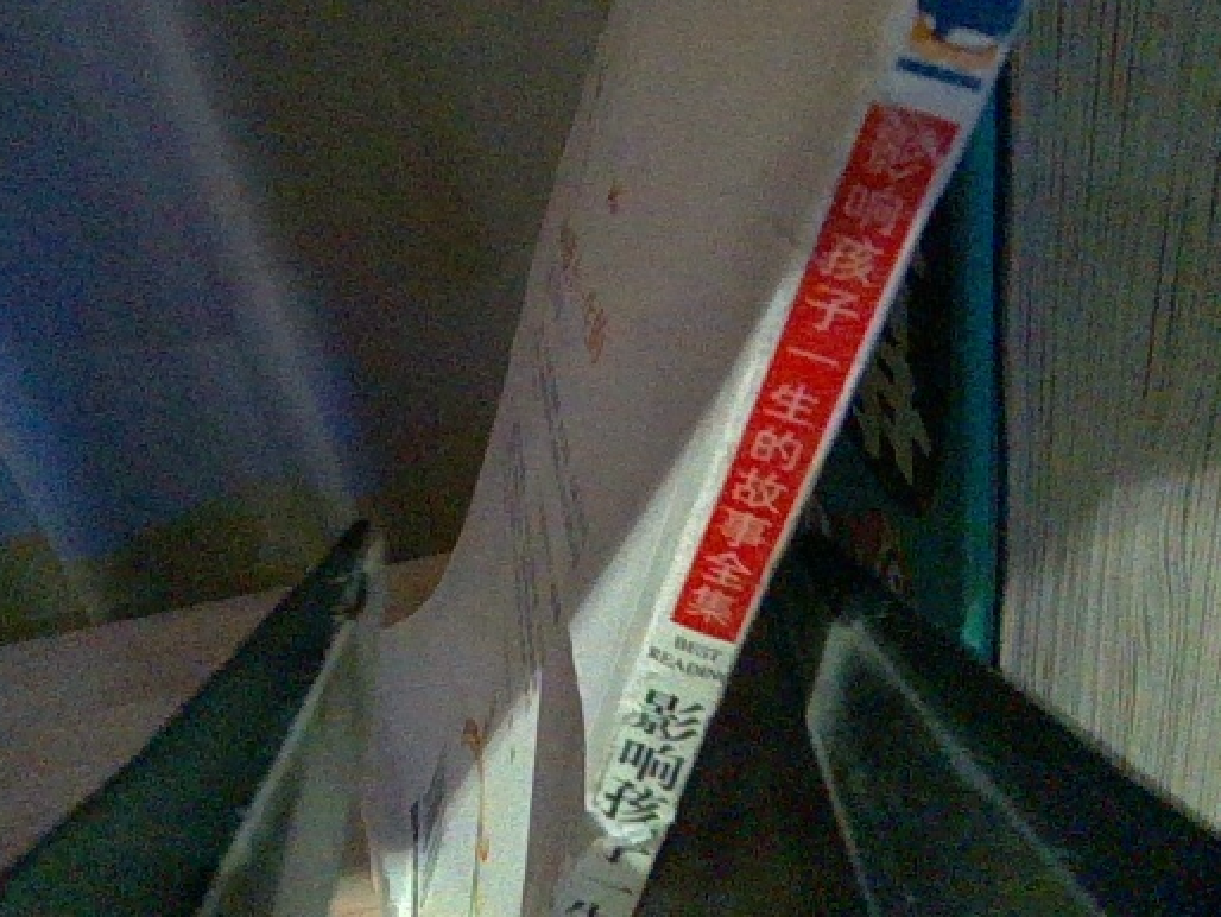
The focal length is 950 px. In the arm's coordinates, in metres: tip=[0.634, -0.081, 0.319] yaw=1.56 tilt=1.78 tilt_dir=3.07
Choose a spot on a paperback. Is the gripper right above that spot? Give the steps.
Paperback: pixel (685, 443)
Spot straight below the gripper: (576, 559)
Error right in the image ≈ 0.012 m
Error up in the image ≈ -0.017 m (measured in the arm's xy plane; from this camera angle, the point appears above the landing spot)
Image right, in the arm's axes = (cos(yaw), sin(yaw)) = (cos(1.56), sin(1.56)) = (0.011, 1.000)
Image up, in the arm's axes = (-sin(yaw), cos(yaw)) = (-1.000, 0.011)
Move = error right × image right + error up × image up = 0.012 × (0.011, 1.000) + (-0.017) × (-1.000, 0.011) = (0.017, 0.012) m
Goal = tip + move = (0.634, -0.081) + (0.017, 0.012) = (0.651, -0.069) m
Length of the move = √(0.017² + 0.012²) = 0.021 m
Lined up (within 0.02 m)? 0.021 ≥ 0.02, so no
